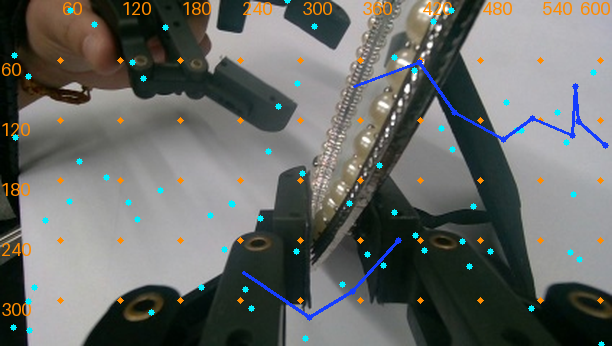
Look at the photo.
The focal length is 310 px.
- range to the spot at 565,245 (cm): 15.4
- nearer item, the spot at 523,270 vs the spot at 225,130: spot at 523,270
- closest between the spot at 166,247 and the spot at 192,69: spot at 192,69
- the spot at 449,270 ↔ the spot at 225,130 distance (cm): 21.4
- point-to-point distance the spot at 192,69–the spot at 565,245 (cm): 19.7
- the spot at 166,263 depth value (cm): 18.0
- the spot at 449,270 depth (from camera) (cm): 6.1
